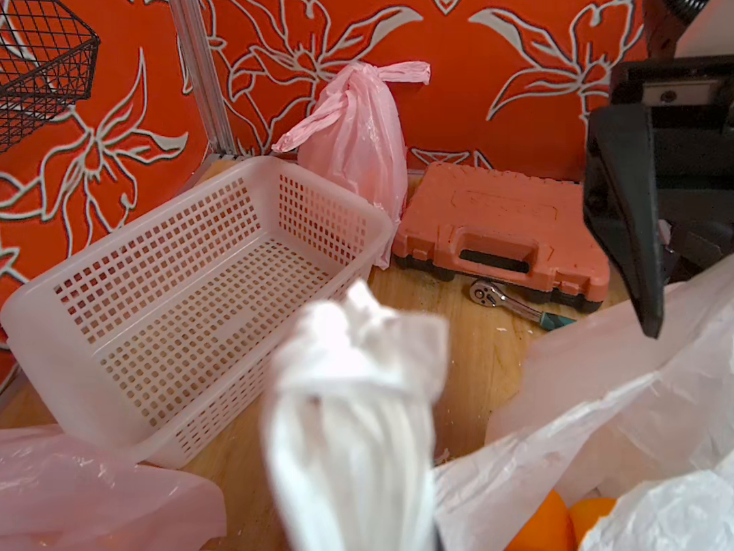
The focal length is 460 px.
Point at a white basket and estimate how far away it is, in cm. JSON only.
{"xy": [145, 331], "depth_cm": 55.4}
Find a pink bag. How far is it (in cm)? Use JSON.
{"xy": [346, 140], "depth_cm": 59.7}
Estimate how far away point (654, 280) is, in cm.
14.7
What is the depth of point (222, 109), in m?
0.90
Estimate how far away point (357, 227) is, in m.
0.58
